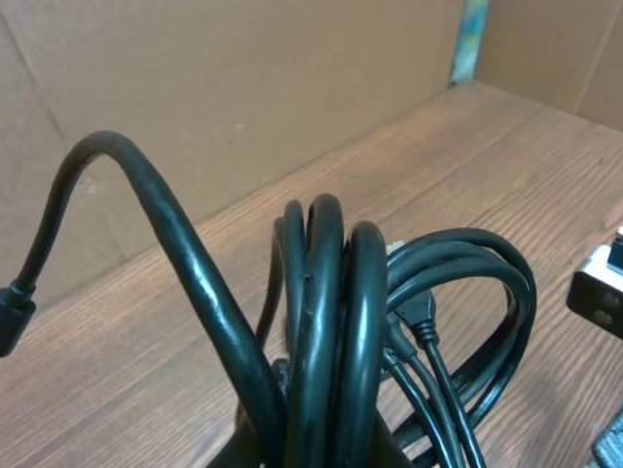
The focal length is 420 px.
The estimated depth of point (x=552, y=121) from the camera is 71.6 cm.
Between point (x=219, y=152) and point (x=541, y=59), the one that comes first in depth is point (x=219, y=152).
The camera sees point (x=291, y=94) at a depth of 57.1 cm.
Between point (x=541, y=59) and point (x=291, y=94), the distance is 47.6 cm.
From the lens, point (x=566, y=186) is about 58.7 cm away.
